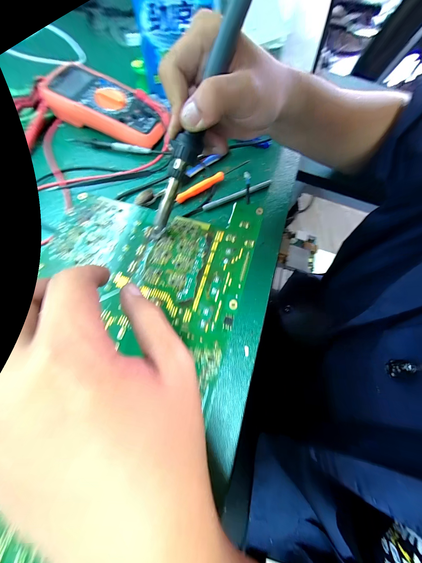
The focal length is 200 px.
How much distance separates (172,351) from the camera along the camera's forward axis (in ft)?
0.327

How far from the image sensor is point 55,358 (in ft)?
0.208

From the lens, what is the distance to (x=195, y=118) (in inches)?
5.50

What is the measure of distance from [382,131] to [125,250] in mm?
343

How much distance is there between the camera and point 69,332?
0.070m

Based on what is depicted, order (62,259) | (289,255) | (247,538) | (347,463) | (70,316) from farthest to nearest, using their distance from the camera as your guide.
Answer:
1. (289,255)
2. (247,538)
3. (62,259)
4. (347,463)
5. (70,316)

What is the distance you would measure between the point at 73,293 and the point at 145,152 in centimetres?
29.0

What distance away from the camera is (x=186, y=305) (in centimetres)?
17.7

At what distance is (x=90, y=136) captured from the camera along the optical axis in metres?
0.301

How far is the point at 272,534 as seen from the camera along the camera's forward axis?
1.029 ft

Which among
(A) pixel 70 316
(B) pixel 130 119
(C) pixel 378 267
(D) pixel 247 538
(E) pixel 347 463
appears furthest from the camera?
(D) pixel 247 538

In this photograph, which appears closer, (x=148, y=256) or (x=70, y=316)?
(x=70, y=316)

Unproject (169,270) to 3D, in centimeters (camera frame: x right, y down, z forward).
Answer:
(-3.9, -1.0, 18.6)

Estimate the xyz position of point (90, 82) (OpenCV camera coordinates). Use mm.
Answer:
(-180, -297, 296)

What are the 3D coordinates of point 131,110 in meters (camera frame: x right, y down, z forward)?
(-0.115, -0.247, 0.286)

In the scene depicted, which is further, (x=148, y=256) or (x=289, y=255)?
(x=289, y=255)

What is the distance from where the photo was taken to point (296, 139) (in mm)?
225

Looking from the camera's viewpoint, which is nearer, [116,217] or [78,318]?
[78,318]

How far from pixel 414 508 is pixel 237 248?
0.195 meters

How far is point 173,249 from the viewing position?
19.2 cm

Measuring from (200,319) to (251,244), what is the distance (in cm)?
8.5

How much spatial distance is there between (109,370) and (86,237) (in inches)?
6.79

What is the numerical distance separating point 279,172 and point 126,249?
287 mm
